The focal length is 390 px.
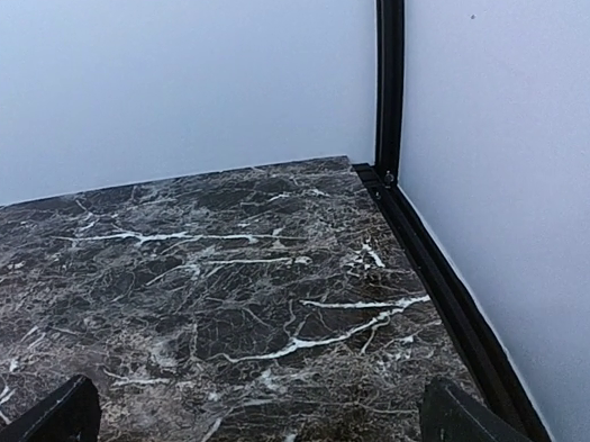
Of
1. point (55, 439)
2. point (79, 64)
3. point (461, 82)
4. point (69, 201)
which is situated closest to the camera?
point (55, 439)

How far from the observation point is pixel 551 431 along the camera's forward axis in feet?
0.750

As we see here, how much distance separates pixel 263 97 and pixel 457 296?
352 millimetres

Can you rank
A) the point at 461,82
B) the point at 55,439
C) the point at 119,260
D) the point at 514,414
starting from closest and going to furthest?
1. the point at 55,439
2. the point at 514,414
3. the point at 461,82
4. the point at 119,260

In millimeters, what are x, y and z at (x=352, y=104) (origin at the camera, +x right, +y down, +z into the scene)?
(84, -166, 530)

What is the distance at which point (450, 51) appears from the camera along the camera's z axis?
353mm

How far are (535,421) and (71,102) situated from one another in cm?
63.6

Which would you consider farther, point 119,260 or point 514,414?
point 119,260

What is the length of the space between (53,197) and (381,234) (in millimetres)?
489

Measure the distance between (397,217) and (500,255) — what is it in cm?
16.7

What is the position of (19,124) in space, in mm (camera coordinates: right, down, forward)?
(-408, -143, 457)

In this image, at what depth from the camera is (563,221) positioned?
23.0 cm

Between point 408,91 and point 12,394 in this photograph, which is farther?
point 408,91

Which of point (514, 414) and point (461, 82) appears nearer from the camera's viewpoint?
point (514, 414)

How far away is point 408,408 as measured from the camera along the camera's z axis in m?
0.247

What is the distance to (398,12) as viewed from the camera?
0.433 meters

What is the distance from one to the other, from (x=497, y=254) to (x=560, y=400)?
0.146 metres

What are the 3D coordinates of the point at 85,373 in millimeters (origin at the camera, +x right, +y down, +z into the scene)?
(-172, 131, 272)

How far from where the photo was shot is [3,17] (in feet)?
1.211

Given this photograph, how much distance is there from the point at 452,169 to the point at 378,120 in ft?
0.580

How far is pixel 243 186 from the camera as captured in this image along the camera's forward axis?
0.511m

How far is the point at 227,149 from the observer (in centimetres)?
53.8

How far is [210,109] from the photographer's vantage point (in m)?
0.503
